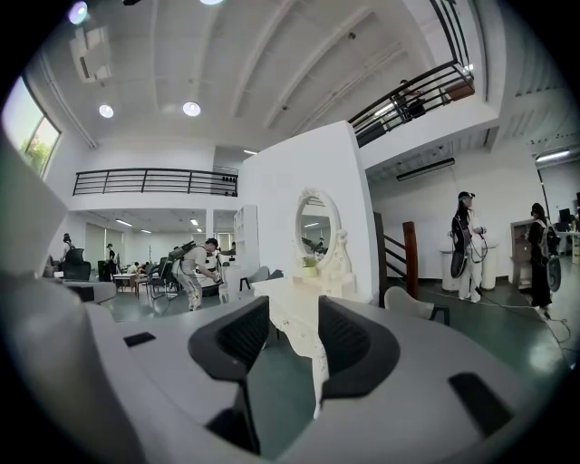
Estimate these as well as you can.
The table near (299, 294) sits 36.2 inches from the camera.
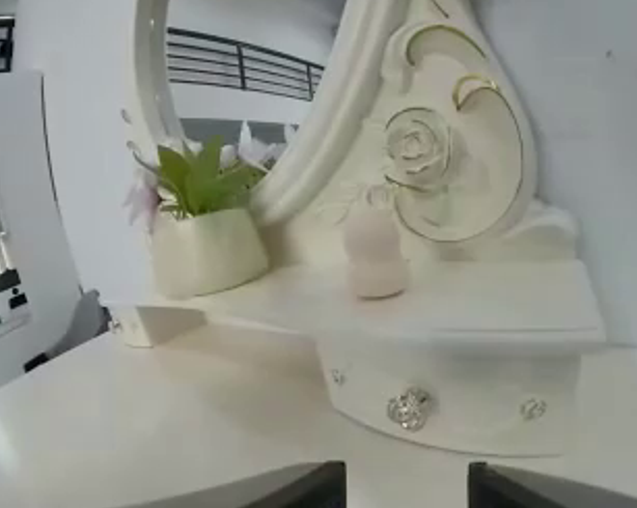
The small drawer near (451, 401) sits 5.6 inches from the camera.
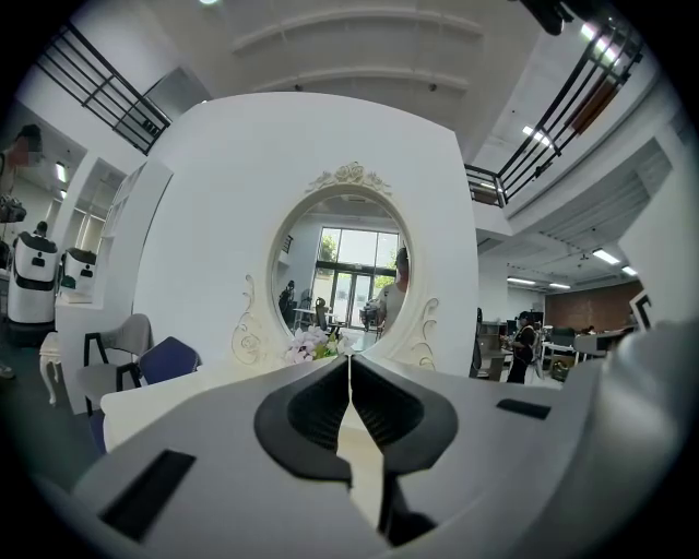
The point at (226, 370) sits 16.2 inches from the camera.
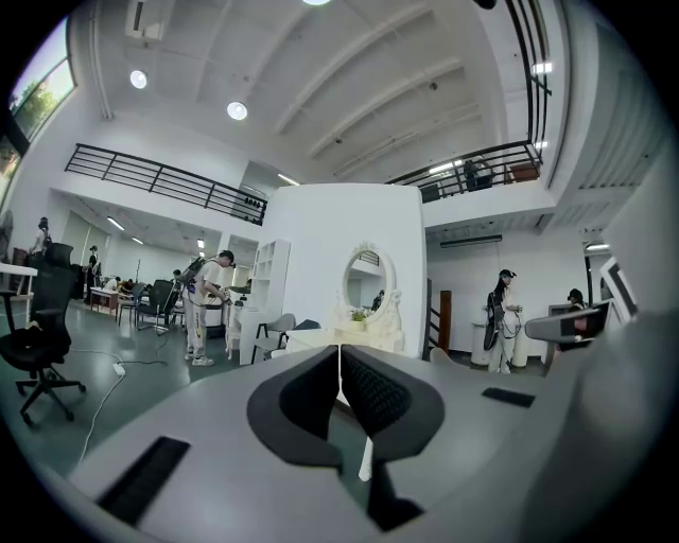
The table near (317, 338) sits 47.7 inches from the camera.
